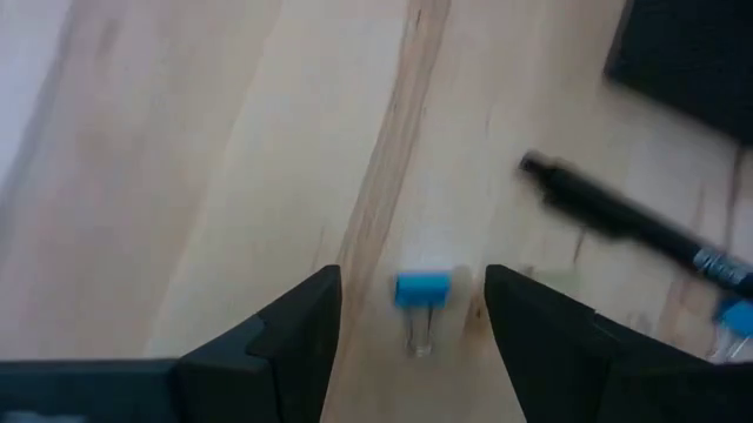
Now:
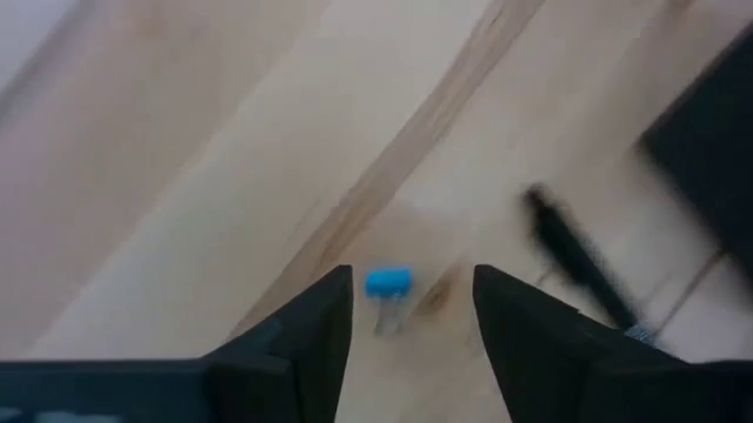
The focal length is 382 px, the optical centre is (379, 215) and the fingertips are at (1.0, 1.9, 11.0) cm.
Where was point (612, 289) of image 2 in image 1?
[656, 226]
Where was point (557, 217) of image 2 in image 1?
[566, 175]
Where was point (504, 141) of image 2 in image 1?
[478, 123]
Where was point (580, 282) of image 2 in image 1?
[619, 233]
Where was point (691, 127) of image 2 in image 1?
[642, 45]
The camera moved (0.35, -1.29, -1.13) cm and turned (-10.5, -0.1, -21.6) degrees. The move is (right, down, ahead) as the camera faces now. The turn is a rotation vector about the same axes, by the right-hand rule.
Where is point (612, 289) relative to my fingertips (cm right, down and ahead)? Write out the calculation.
In image 1: (656, 226)
Lens distortion: small
Without the rotation = (656, 226) rotated by (10.5, 0.1, 21.6) degrees = (643, 258)
Disparity in x = 643 - 612 = 31 px
Pixels from centre = 643 - 379 = 264 px
Depth = (focal length * move right - pixels from centre * move ahead) / disparity = (382 * 0.35 - 264 * (-1.13)) / 31 = (133.7 - (-298.32)) / 31 = 432.02 / 31 = 13.9 cm
Right of the camera = (x - centre x) * depth / focal length = (612 - 379) * 13.9 / 382 = 8.5 cm
Down from the camera = (y - centre y) * depth / focal length = (289 - 215) * 13.9 / 382 = 2.7 cm
From the fingertips = (right, down, depth) - fingertips = (8.5, 2.7, 13.9) - (1.0, 1.9, 11.0) = (7.5, 0.8, 2.9) cm
Would the fingertips close on that exact spot? no
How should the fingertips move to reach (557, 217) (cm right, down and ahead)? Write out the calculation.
In image 1: (566, 175)
Lens distortion: small
Without the rotation = (566, 175) rotated by (10.5, 0.1, 21.6) degrees = (585, 178)
Disparity in y = 178 - 217 = -39 px
Pixels from centre = 178 - 215 = -37 px
Depth = (focal length * move down - pixels from centre * move ahead) / disparity = (382 * (-1.29) - (-37) * (-1.13)) / (-39) = (-492.78 - 41.81) / (-39) = -534.59 / (-39) = 13.7 cm
Right of the camera = (x - centre x) * depth / focal length = (557 - 379) * 13.7 / 382 = 6.4 cm
Down from the camera = (y - centre y) * depth / focal length = (217 - 215) * 13.7 / 382 = 0.1 cm
From the fingertips = (right, down, depth) - fingertips = (6.4, 0.1, 13.7) - (1.0, 1.9, 11.0) = (5.4, -1.8, 2.7) cm
Would the fingertips close on that exact spot? no
